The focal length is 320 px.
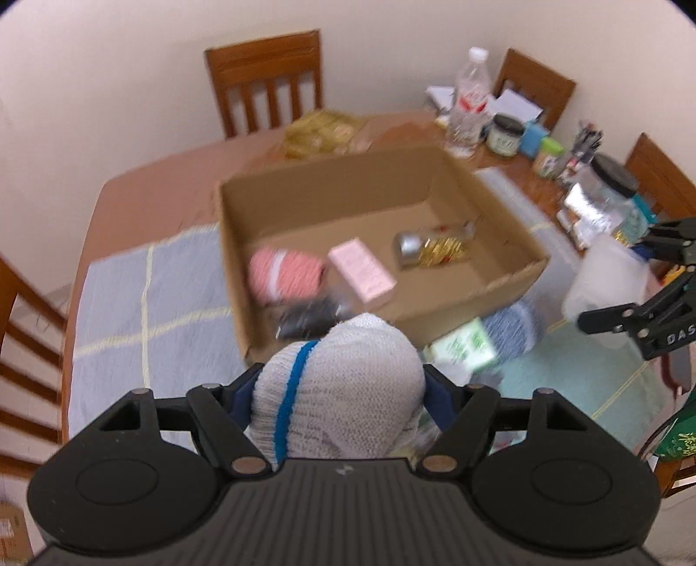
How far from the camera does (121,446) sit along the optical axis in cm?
5.7

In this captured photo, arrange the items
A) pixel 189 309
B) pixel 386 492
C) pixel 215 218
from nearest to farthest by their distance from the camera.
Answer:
1. pixel 386 492
2. pixel 189 309
3. pixel 215 218

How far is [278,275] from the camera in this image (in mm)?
332

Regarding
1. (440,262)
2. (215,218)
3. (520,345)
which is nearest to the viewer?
(520,345)

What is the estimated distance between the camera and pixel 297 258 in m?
0.35

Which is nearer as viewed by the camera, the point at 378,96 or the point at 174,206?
the point at 174,206

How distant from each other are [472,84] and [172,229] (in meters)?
0.54

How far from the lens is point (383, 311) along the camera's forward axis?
349mm

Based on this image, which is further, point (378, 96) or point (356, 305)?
point (378, 96)

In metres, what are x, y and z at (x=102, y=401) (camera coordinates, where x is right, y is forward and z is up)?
(-0.267, 0.267, -0.120)

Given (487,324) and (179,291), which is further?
(179,291)

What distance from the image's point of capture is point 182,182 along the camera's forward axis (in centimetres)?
49.2

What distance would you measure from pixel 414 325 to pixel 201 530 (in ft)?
0.72

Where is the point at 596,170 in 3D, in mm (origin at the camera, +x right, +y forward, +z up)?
(373, 346, 181)

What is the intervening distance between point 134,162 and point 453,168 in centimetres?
110.3

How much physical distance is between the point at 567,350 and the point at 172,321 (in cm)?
47.0

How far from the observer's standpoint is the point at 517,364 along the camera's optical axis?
315 millimetres

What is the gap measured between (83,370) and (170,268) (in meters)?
0.18

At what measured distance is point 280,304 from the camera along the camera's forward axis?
34.1 centimetres

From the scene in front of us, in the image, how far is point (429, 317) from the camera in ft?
0.80

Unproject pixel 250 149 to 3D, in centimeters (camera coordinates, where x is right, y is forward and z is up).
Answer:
(-17.6, 54.9, 26.7)

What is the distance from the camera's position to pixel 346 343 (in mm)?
124

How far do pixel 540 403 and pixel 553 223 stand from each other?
1.647 ft
